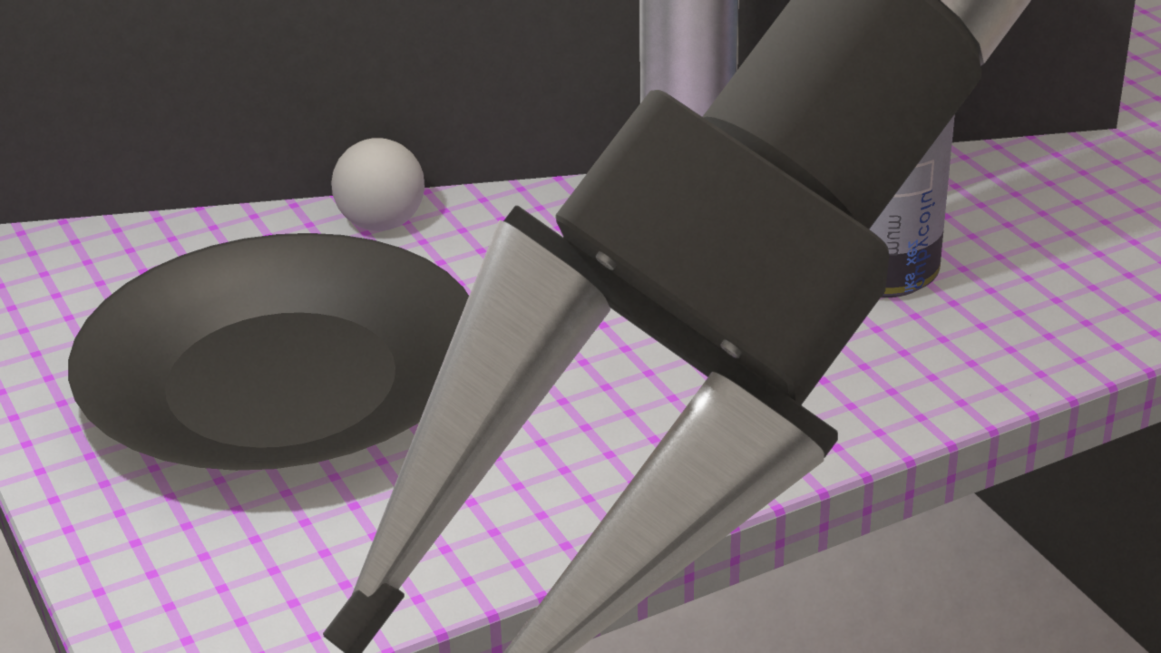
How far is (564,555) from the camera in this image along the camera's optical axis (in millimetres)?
751

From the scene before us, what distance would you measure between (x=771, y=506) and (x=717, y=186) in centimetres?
35.1

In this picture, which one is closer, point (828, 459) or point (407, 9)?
point (828, 459)

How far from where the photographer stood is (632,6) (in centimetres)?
93.4

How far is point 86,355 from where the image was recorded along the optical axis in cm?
83.0

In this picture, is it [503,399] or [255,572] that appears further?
[255,572]

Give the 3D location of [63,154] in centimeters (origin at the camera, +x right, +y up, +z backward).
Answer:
(-24.0, 8.0, -93.9)

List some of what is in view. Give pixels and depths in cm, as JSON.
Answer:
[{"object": "ball", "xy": [377, 184], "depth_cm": 91.4}]

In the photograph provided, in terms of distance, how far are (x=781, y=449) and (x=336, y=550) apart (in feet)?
1.17

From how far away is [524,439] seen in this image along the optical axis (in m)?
0.81

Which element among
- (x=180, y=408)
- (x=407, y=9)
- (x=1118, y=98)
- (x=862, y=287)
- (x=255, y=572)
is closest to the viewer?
(x=862, y=287)

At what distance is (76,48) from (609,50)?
243 millimetres

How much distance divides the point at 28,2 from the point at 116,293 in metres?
0.14

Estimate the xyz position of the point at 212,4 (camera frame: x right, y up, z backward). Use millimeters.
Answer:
(-165, 145, -906)

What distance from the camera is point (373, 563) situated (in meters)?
0.44

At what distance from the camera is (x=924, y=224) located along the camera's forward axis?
0.86m

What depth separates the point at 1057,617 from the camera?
2002mm

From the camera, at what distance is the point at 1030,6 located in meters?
0.96
